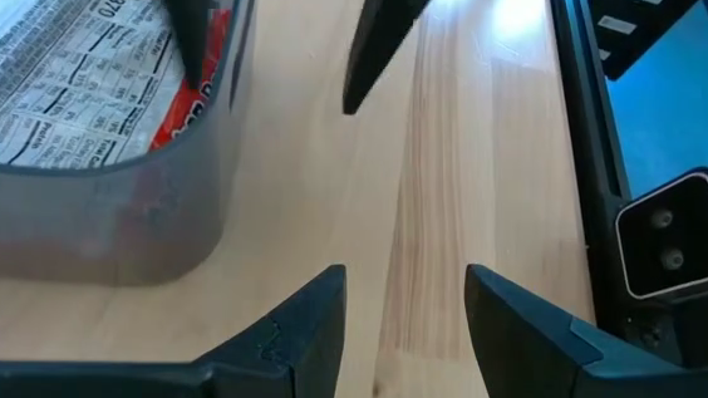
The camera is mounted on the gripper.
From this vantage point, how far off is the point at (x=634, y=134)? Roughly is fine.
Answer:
152 cm
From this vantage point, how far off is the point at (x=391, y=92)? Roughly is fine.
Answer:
22 cm
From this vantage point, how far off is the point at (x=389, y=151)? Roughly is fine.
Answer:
20 cm
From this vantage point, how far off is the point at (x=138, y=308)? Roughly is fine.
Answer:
14 cm
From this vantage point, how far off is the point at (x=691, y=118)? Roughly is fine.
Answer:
166 cm
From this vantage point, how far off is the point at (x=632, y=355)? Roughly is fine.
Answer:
6 cm
